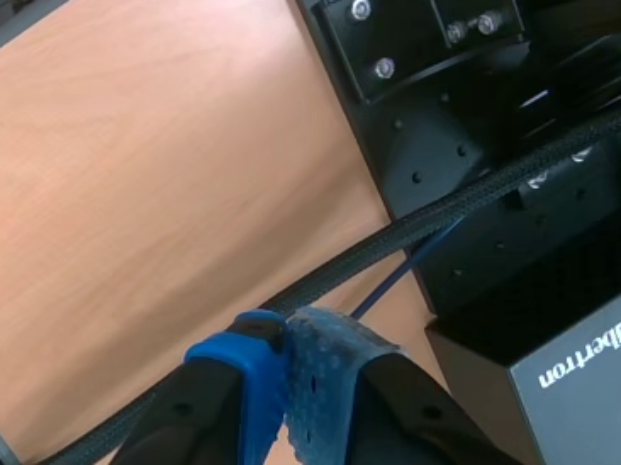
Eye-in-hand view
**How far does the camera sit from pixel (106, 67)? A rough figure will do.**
It's roughly 31 centimetres from the lens.

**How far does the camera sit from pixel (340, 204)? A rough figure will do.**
It's roughly 36 centimetres from the lens.

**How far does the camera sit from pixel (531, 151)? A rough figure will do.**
It's roughly 33 centimetres from the lens.

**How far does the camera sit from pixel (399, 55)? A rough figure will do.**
It's roughly 34 centimetres from the lens.

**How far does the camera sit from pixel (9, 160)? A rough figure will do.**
It's roughly 30 centimetres from the lens.

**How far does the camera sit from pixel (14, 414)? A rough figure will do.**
It's roughly 31 centimetres from the lens.

